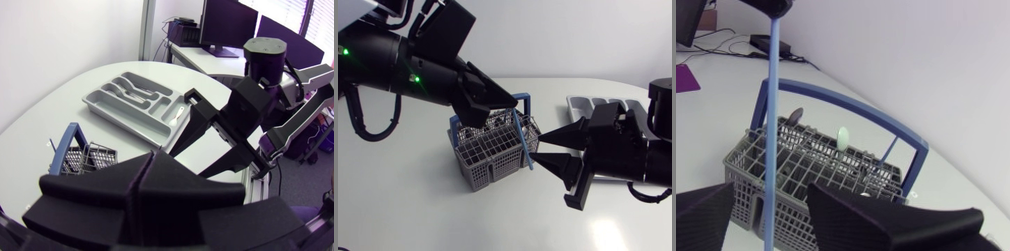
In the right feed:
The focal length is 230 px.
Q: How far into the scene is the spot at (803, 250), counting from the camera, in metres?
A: Looks like 0.273 m.
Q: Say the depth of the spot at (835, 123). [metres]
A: Close to 0.663 m.
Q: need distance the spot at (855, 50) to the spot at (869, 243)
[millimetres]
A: It comes to 897 mm.
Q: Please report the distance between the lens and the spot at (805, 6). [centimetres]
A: The depth is 102.9 cm.
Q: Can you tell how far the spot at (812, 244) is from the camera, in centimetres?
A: 26.0 cm or so.
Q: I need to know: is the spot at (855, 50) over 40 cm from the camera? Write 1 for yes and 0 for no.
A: 1
